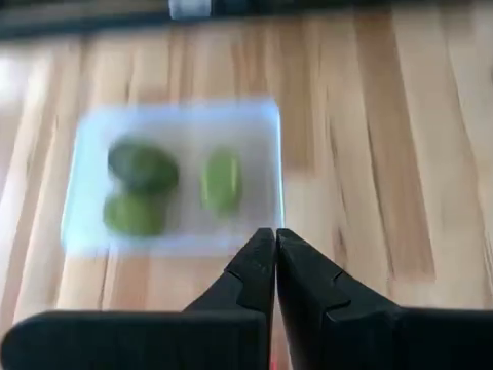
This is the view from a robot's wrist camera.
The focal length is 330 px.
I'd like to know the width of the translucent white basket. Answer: 9 in.
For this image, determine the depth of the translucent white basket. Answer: 15 in.
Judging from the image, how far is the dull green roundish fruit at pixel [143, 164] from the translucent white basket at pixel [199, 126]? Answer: 3 in.
